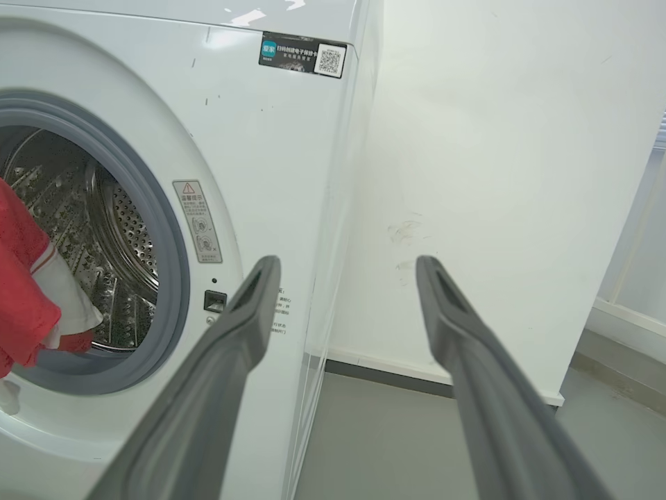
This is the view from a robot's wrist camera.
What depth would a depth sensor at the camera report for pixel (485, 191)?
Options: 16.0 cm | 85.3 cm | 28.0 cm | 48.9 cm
85.3 cm
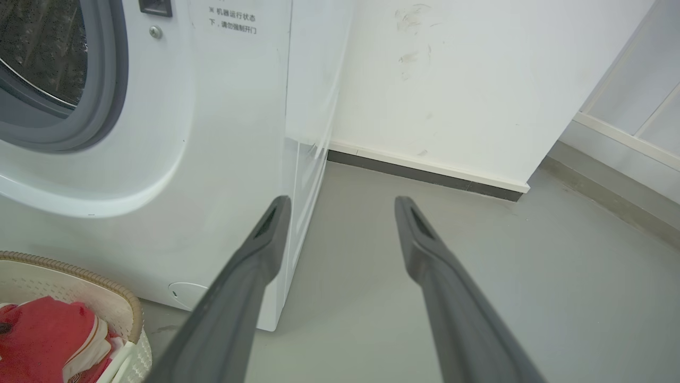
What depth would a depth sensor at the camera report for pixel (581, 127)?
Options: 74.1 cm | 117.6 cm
117.6 cm
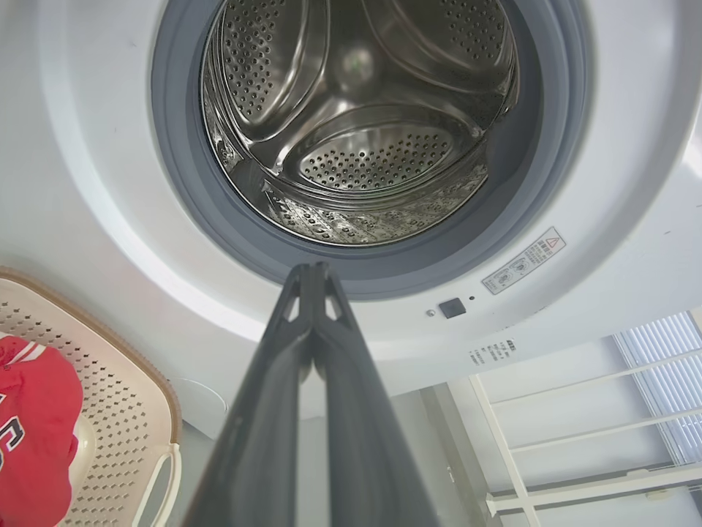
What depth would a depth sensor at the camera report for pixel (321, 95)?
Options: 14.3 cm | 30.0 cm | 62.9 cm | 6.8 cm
62.9 cm
